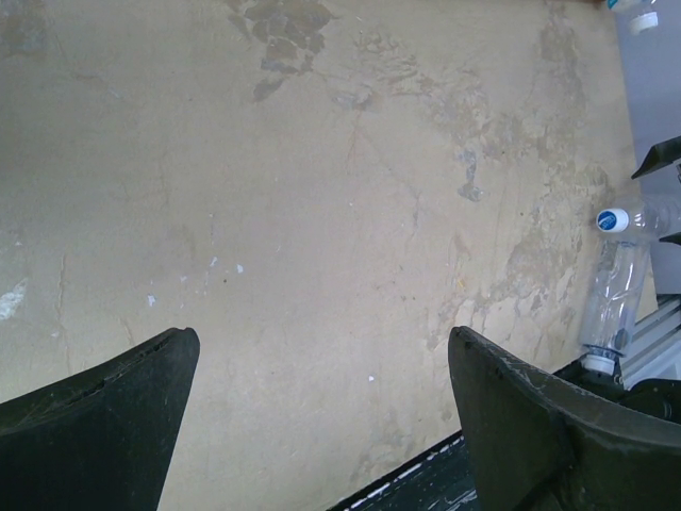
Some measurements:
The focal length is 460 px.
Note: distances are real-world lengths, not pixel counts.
### How far is point (32, 58) located from point (631, 52)? No need to be exact.
758 mm

### Depth check: which is nearer the camera, point (123, 445) or point (250, 292)?
point (123, 445)

### Checking: how far is point (381, 149) from point (250, 292)? No need to be exact.
187 mm

### Can you measure point (557, 43) to point (123, 445)? No need to be exact.
663 mm

### Point (631, 52) — depth? No need to be exact.
676 mm

### Is point (230, 426) or is point (557, 43) the farther one from the camera?
point (557, 43)

### How far away does point (381, 149) sit from the point where this was shot? No need to be exact.
444 mm

### Say the depth of point (32, 58). No need to be exact.
305 mm

